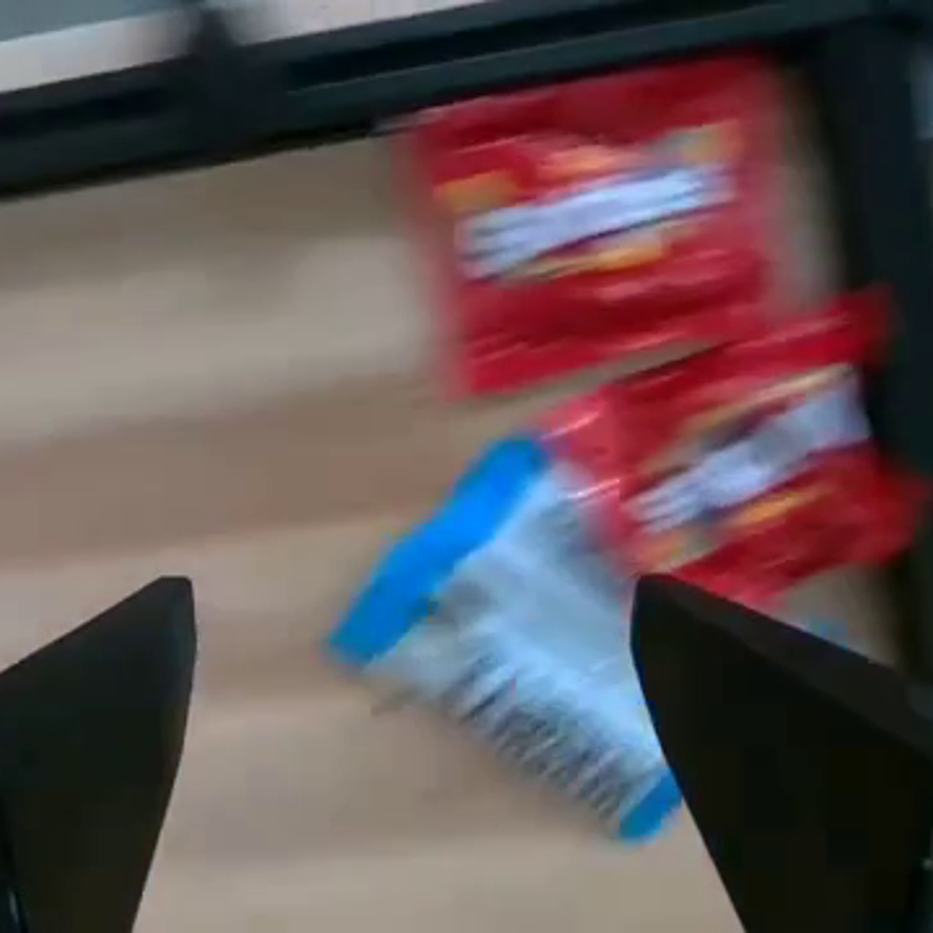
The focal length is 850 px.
[request] Measure the gap from the fingertips to the blue-and-white packet seen at (522,646). No need to be exact.
[reply] Close to 107 mm.
